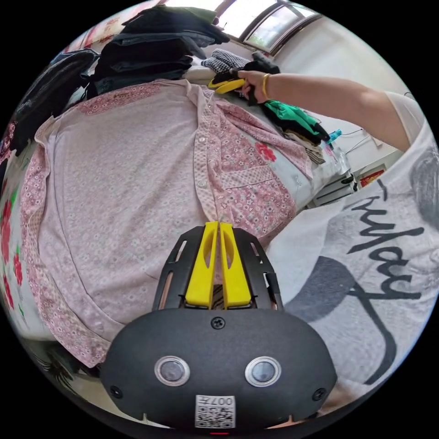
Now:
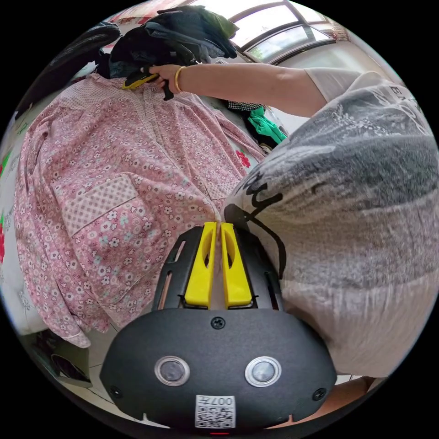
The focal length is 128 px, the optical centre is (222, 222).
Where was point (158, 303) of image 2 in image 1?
on the gripper
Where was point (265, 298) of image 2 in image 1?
on the gripper
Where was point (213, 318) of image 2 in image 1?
on the gripper
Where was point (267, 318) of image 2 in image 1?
on the gripper
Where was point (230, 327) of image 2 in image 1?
on the gripper
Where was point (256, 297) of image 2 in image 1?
on the gripper
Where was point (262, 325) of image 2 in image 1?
on the gripper
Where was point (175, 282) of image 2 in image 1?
on the gripper
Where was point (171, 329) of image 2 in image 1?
on the gripper
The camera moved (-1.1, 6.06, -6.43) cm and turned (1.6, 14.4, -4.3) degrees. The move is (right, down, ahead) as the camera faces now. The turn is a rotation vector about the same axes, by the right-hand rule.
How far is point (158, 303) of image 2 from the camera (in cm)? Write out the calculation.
Match in image 1: it moves with the camera, so can't triangulate
Estimated depth: about 5.6 cm
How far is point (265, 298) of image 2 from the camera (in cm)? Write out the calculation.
Match in image 1: it moves with the camera, so can't triangulate
Estimated depth: about 6.1 cm
